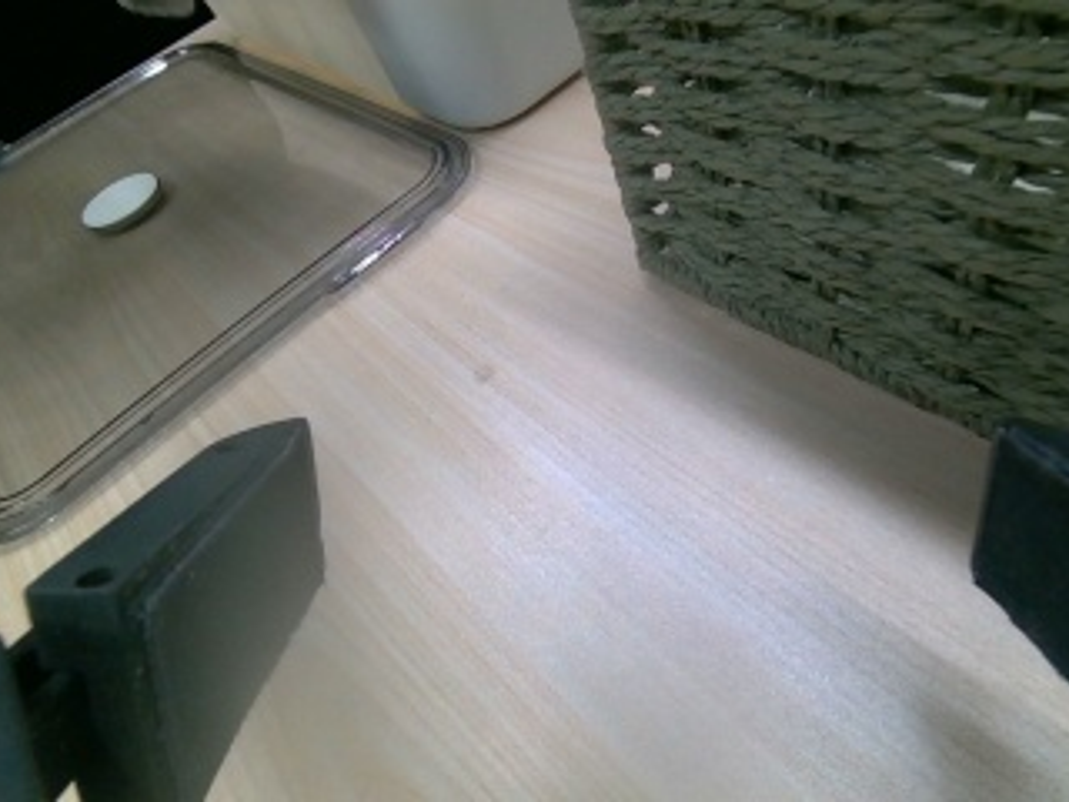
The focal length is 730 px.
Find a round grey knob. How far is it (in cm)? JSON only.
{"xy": [121, 202], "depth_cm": 31.4}
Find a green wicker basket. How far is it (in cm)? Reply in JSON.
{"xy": [943, 185], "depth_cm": 11.3}
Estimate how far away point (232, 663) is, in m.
0.07
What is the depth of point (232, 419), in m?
0.21
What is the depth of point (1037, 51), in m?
0.09
